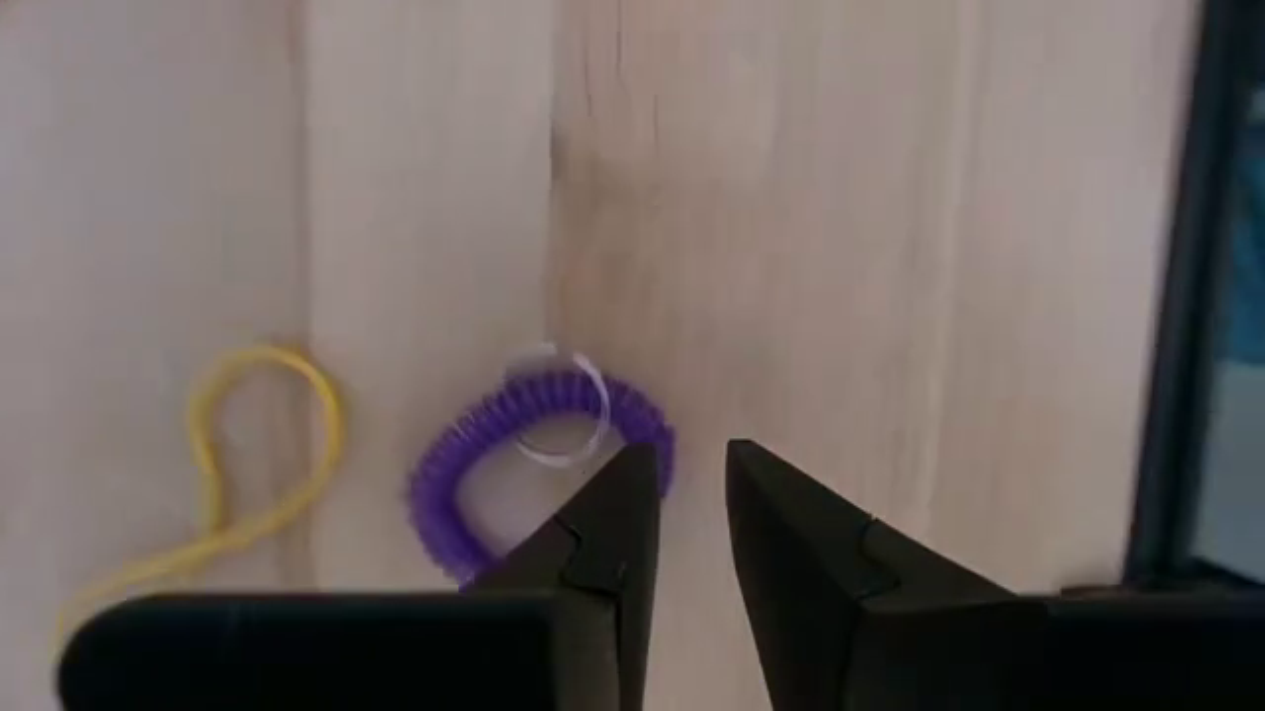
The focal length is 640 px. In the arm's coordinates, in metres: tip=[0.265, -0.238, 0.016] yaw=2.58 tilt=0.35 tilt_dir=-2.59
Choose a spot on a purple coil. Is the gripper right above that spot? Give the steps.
Purple coil: pixel (542, 395)
Going straight down, the gripper lands at: (664, 444)
Error right in the image ~ -0.026 m
Error up in the image ~ 0.011 m
Image right, in the arm's axes = (cos(yaw), sin(yaw)) = (cos(2.58), sin(2.58)) = (-0.846, 0.533)
Image up, in the arm's axes = (-sin(yaw), cos(yaw)) = (-0.533, -0.846)
Move = error right * image right + error up * image up = -0.026 * (-0.846, 0.533) + 0.011 * (-0.533, -0.846) = (0.016, -0.023) m
Goal = tip + move = (0.265, -0.238) + (0.016, -0.023) = (0.281, -0.261) m
Distance to move = sqrt(0.016**2 + (-0.023)**2) = 0.028 m
Lined up (within 0.02 m)? 0.028 >= 0.02, so no
